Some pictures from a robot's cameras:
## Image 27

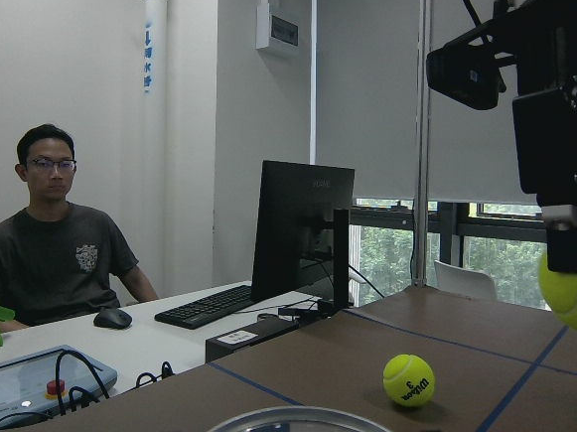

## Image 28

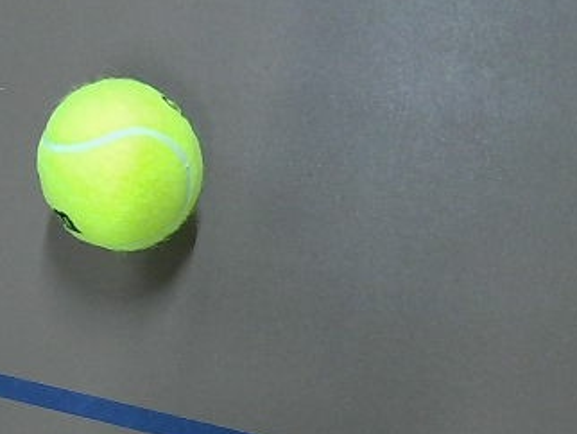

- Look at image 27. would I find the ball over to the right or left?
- Right
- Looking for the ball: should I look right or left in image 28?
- Left
